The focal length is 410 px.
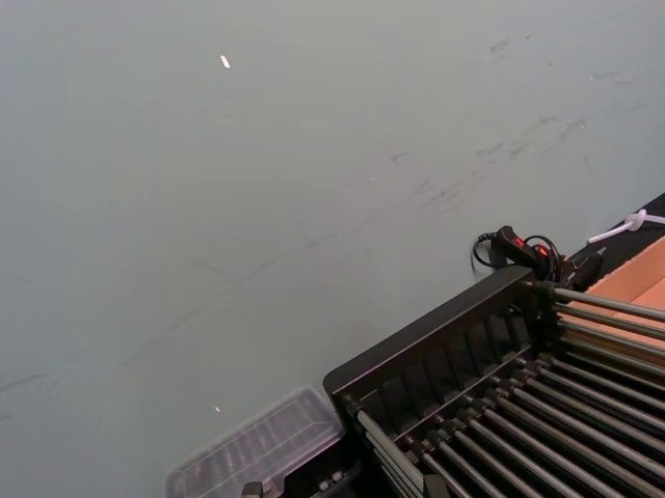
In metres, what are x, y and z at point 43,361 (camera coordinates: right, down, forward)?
(-0.269, 0.104, 0.375)

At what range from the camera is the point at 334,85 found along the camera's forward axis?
1.295 ft

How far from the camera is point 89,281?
0.370 meters

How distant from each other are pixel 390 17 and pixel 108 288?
368mm

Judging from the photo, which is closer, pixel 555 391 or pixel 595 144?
pixel 555 391

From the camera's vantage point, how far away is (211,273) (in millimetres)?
402

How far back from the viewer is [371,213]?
0.446 meters

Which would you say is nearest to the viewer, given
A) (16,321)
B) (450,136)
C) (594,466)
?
(594,466)

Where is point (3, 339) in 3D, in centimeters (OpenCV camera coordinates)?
(-29.5, 8.1, 36.2)

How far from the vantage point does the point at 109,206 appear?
36.0 centimetres

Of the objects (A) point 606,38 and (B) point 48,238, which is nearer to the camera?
(B) point 48,238

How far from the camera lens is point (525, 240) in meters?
0.528

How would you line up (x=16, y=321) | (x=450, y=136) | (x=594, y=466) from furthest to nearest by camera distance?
(x=450, y=136) → (x=16, y=321) → (x=594, y=466)

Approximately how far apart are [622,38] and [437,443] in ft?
1.772

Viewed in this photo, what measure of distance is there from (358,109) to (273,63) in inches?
3.70

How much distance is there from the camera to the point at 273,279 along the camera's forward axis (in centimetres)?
42.4

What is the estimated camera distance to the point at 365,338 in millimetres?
478

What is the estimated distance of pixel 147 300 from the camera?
0.390 metres

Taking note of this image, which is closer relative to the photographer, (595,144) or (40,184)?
(40,184)

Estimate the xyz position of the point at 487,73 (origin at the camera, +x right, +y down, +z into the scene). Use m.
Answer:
(0.170, -0.198, 0.460)

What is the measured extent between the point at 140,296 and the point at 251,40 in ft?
0.831

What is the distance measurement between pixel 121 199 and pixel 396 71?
29.0 cm

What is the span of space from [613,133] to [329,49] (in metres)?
0.419
